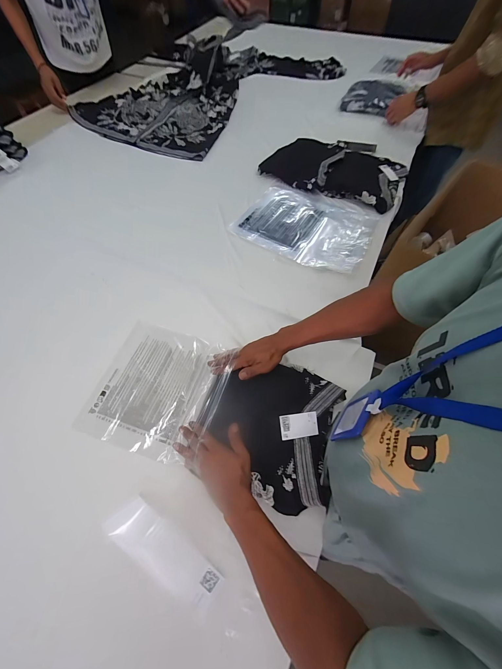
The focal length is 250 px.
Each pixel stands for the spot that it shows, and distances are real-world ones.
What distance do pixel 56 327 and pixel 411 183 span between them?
1.65 metres

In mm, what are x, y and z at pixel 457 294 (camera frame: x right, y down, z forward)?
(231, -44, 284)

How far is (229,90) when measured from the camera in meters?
1.39

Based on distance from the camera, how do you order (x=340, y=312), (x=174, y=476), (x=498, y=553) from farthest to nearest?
(x=174, y=476) → (x=340, y=312) → (x=498, y=553)

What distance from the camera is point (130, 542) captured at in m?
0.42

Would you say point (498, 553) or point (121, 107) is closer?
point (498, 553)

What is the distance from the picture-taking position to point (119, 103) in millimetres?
1291

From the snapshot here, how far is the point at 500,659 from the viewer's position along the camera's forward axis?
0.440ft

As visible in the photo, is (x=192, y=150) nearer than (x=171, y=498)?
No

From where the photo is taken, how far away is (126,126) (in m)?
1.17

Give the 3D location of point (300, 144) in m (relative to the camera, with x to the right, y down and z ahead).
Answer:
(0.199, -0.767, 1.033)

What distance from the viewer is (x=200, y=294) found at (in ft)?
2.36

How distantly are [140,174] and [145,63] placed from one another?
3.828ft

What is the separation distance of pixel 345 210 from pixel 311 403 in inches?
27.72

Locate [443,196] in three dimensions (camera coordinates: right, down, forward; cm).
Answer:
(61.3, -43.6, 81.0)

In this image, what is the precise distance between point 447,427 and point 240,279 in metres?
0.62

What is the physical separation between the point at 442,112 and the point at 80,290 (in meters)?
1.56

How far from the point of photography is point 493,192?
0.75 m

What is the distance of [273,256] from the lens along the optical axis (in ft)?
2.52

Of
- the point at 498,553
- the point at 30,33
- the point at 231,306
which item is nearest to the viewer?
the point at 498,553

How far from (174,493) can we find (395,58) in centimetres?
246.7

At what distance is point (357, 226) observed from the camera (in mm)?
814

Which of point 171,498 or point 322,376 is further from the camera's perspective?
point 322,376
